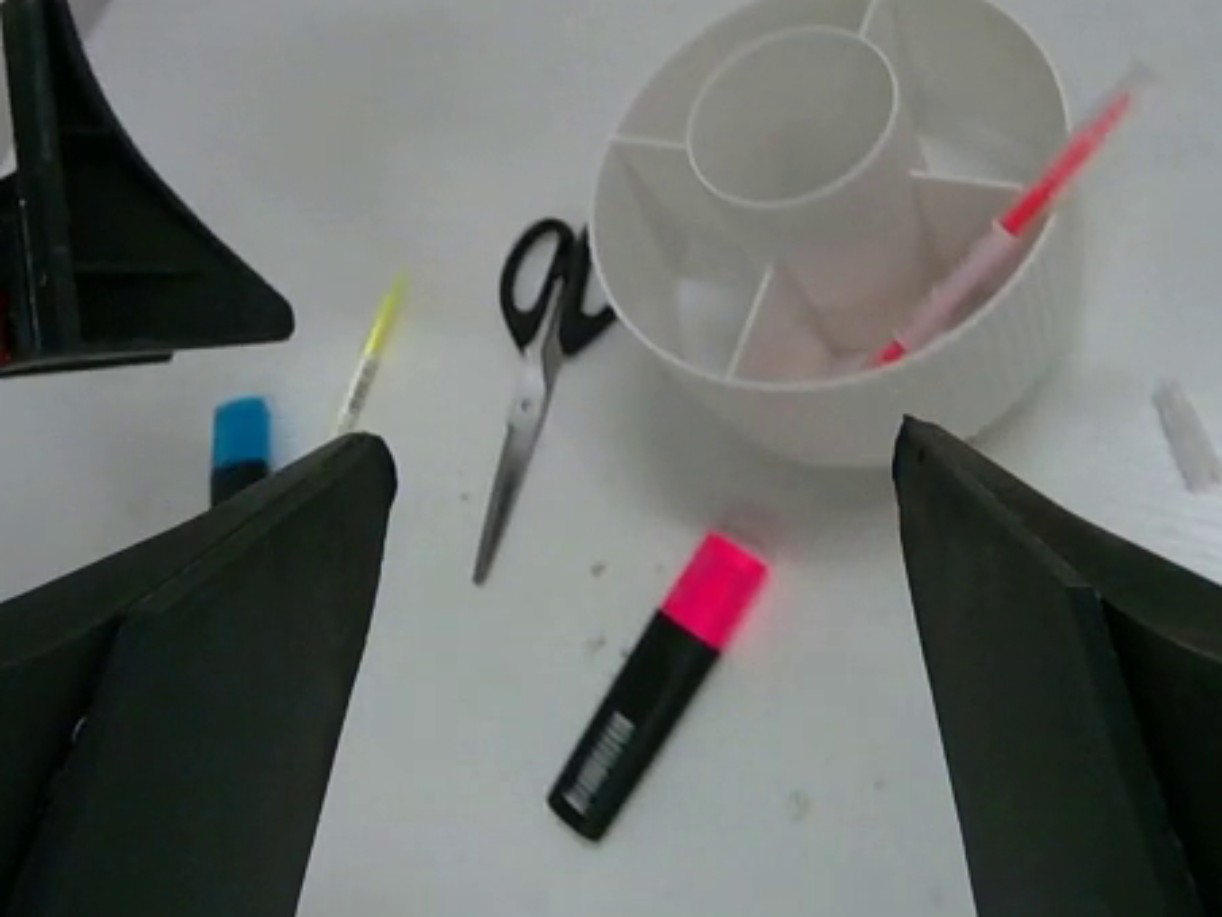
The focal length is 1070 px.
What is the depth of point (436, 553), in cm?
42.1
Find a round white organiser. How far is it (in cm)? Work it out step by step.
Location: (963, 131)
Opposite edges: (593, 243), (1005, 209)
Size in the image = sqrt((1005 - 593)**2 + (243 - 209)**2) = 413 px
Physical size ~ 12.8 cm
Depth = focal length * physical size / size in the image = 1070 * 12.8 / 413 = 33.2 cm
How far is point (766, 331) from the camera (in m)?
0.31
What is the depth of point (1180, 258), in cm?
36.1
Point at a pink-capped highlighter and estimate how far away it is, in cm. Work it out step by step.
Location: (706, 604)
Opposite edges: (568, 820), (743, 547)
Size in the image = sqrt((743 - 568)**2 + (820 - 547)**2) = 324 px
Physical size ~ 10.4 cm
Depth = focal length * physical size / size in the image = 1070 * 10.4 / 324 = 34.3 cm
